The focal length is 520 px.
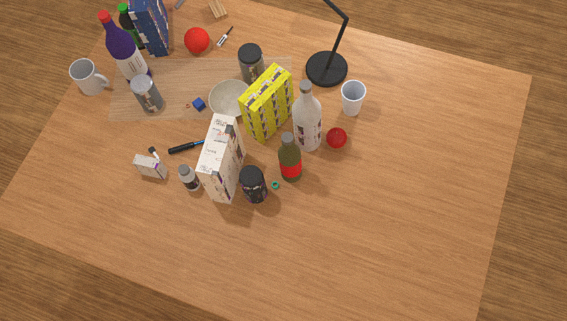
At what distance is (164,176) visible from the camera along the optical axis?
1.467 m

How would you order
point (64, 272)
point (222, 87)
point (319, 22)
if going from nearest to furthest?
point (222, 87)
point (319, 22)
point (64, 272)

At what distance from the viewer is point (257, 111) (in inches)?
52.23

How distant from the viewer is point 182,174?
1.360 m

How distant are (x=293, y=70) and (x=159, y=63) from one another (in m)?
0.429

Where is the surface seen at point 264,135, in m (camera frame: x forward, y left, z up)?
(1.466, 0.054, 0.071)

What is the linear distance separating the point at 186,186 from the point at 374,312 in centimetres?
59.8

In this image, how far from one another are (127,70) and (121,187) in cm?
34.5

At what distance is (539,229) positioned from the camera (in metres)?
2.247

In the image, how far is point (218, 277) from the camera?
4.442 feet

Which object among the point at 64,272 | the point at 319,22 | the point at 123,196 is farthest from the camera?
the point at 64,272

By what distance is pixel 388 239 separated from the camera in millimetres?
1366

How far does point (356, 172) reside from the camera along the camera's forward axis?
1447 millimetres

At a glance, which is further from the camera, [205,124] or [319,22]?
[319,22]

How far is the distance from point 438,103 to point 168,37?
2.876ft

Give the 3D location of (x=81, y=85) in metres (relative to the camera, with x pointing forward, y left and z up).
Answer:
(1.553, 0.607, 0.225)

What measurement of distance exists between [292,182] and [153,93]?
18.76 inches

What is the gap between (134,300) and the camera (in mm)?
2233

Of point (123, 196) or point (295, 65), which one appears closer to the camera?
point (123, 196)

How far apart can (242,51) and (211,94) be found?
16.2 cm

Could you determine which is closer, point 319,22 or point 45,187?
point 45,187

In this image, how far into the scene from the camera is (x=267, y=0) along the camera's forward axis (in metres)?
2.844

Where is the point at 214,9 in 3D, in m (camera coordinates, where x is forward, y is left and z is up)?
(1.684, 0.224, 0.495)
